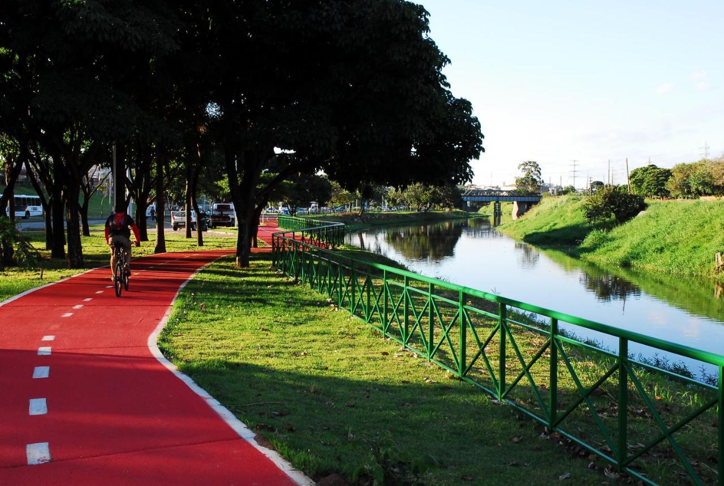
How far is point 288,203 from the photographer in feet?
218

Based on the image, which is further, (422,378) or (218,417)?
(422,378)

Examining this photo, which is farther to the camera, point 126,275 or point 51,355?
point 126,275

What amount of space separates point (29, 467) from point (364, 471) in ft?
7.81

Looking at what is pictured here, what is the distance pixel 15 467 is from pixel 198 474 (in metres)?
1.31

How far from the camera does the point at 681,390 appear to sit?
31.4 ft

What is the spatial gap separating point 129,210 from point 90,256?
53851mm

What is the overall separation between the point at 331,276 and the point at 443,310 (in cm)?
245

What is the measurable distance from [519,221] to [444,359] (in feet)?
217

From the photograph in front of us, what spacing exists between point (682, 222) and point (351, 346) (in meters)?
33.0

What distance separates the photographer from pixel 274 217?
7019 centimetres

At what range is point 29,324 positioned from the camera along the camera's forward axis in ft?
32.7

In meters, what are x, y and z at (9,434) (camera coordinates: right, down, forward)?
(-2.85, 1.55, 5.29)

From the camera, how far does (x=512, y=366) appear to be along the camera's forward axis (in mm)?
8938

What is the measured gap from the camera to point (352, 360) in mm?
8695

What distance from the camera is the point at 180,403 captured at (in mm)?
6195

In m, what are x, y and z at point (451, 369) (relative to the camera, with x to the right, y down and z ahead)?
(1.12, 1.59, 8.22)

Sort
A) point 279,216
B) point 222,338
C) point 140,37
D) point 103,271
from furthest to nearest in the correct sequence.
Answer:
point 279,216 → point 103,271 → point 140,37 → point 222,338

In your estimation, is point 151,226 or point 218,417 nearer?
point 218,417

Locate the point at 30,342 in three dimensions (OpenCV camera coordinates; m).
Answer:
(-4.43, 1.33, 8.74)

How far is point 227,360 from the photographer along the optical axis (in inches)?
320

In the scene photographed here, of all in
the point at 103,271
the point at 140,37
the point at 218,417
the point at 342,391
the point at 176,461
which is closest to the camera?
the point at 176,461

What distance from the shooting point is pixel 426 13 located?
15.6m
